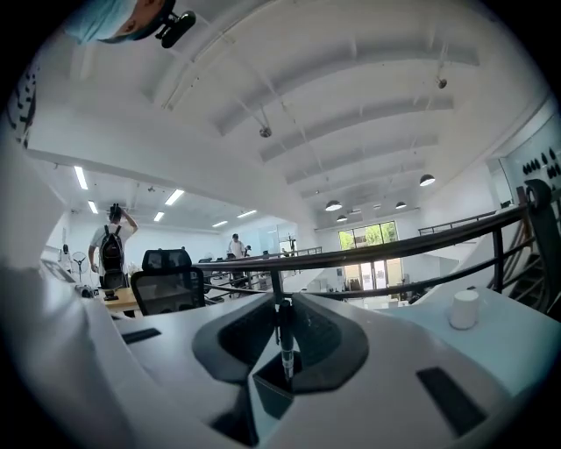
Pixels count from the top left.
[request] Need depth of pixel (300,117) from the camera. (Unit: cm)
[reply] 258.3 cm
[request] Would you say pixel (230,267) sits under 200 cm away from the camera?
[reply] Yes
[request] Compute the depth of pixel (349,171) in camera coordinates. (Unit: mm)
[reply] 4616 mm
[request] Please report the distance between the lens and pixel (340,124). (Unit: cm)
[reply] 274.5 cm
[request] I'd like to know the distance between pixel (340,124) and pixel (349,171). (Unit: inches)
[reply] 87.6 in
